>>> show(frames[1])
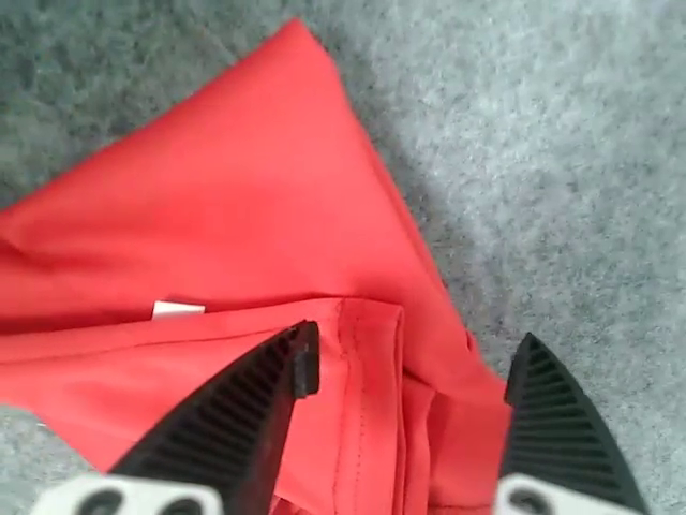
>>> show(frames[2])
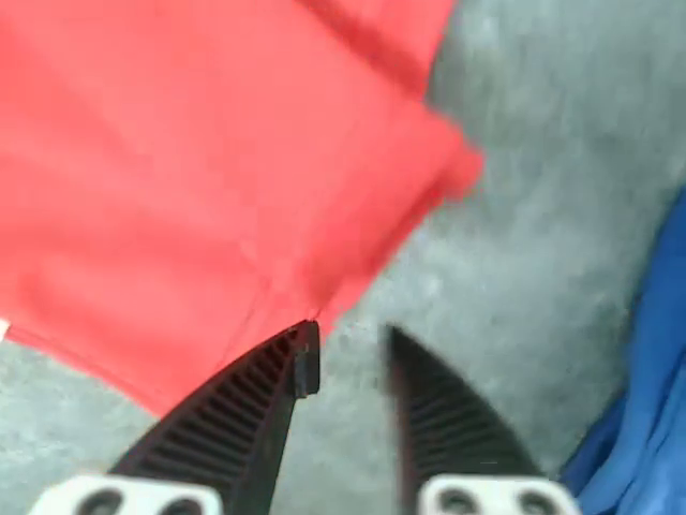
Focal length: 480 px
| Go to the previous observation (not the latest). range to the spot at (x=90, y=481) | 71 mm |
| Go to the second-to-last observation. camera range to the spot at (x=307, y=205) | 138 mm |
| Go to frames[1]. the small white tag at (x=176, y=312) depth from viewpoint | 145 mm |
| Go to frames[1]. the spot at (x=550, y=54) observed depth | 139 mm |
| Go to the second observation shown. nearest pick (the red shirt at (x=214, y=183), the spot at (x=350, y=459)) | the red shirt at (x=214, y=183) |
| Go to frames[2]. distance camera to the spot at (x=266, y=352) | 117 mm |
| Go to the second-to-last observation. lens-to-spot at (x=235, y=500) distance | 78 mm |
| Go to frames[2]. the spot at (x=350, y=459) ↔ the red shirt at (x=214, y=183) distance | 132 mm |
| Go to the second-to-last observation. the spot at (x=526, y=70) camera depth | 140 mm |
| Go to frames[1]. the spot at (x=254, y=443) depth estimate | 90 mm |
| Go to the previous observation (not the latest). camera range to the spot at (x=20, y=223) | 134 mm |
